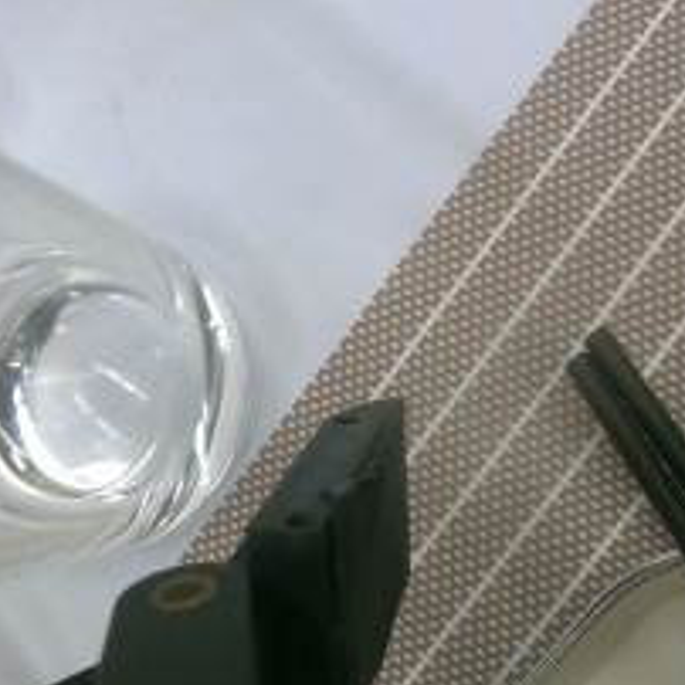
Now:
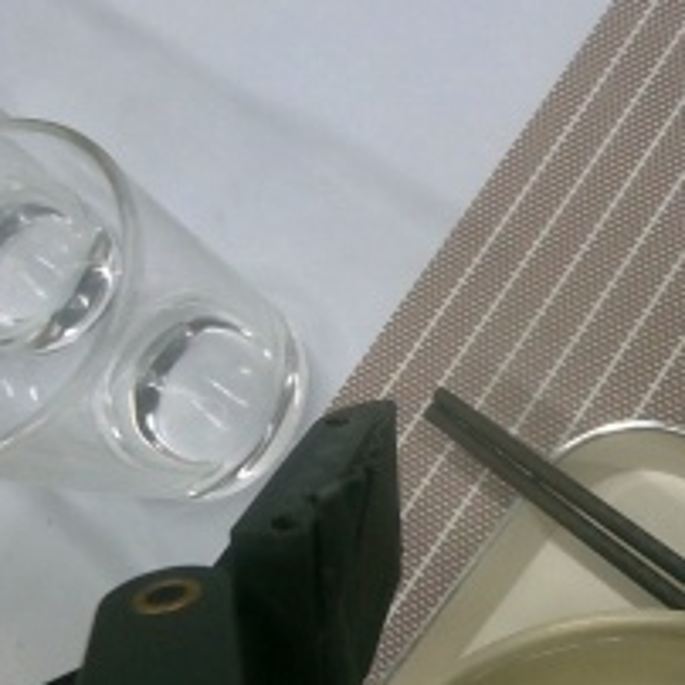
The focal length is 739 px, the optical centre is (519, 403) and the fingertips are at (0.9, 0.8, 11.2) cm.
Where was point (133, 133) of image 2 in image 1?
out of view
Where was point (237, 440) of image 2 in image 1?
[148, 458]
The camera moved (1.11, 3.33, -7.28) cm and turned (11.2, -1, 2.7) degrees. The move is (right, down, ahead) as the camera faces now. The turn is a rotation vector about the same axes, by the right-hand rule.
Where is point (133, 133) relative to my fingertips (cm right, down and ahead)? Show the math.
In image 1: out of view, so can't triangulate
Depth by eye: about 25.2 cm
Right of the camera: about -13.3 cm
Down from the camera: about -9.3 cm
Offset = (right, down, depth) - fingertips = (-13.3, -9.3, 25.2) - (0.9, 0.8, 11.2) = (-14.2, -10.1, 14.0) cm
Would closing now pinch that exact spot? no
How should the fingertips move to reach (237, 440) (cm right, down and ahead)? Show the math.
In image 1: (148, 458)
Lens distortion: small
Corrected for the turn = (148, 458) rotated by (-11.2, 1, -2.7) degrees = (157, 624)
Shift in y = 624 - 440 = 184 px
Pixels from centre = 624 - 403 = 221 px
Depth = (focal length * move down - pixels from centre * move ahead) / shift = (739 * 3.33 - 221 * (-7.28)) / 184 = (2460.87 - (-1608.88)) / 184 = 4069.75 / 184 = 22.1 cm
Right of the camera = (x - centre x) * depth / focal length = (237 - 519) * 22.1 / 739 = -8.4 cm
Down from the camera = (y - centre y) * depth / focal length = (440 - 403) * 22.1 / 739 = 1.1 cm
Offset = (right, down, depth) - fingertips = (-8.4, 1.1, 22.1) - (0.9, 0.8, 11.2) = (-9.3, 0.3, 10.9) cm
Would closing now pinch that exact spot? no
